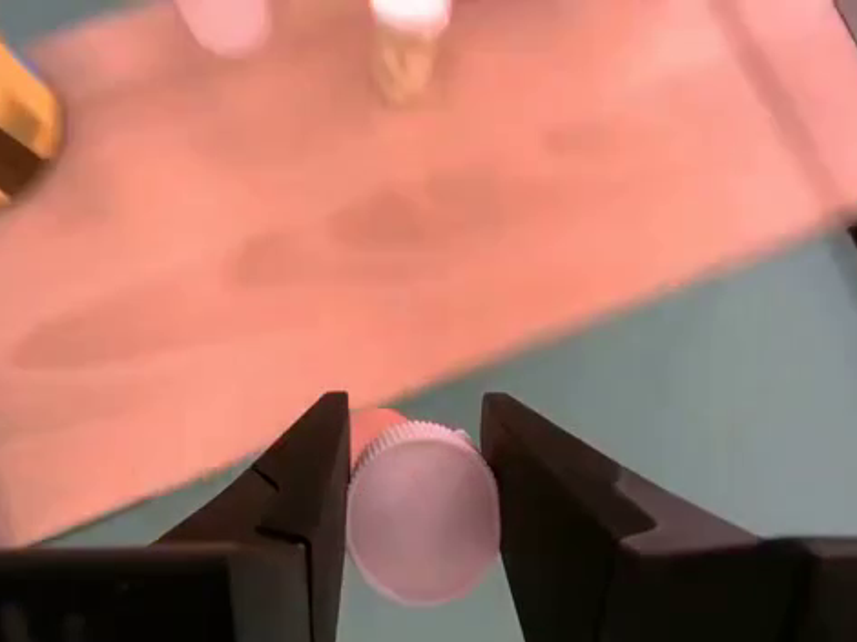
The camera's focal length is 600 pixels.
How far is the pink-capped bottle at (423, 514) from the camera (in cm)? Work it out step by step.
Actual size ≈ 2.9 cm
Edge pixels: (418, 606), (428, 423)
Apparent size = sqrt((428 - 418)^2 + (606 - 423)^2) = 183 px
Depth = focal length * actual size / apparent size = 600 * 2.9 / 183 = 9.5 cm
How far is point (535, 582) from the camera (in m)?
0.08
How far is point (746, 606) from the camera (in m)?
0.04
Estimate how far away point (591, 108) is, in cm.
24.5
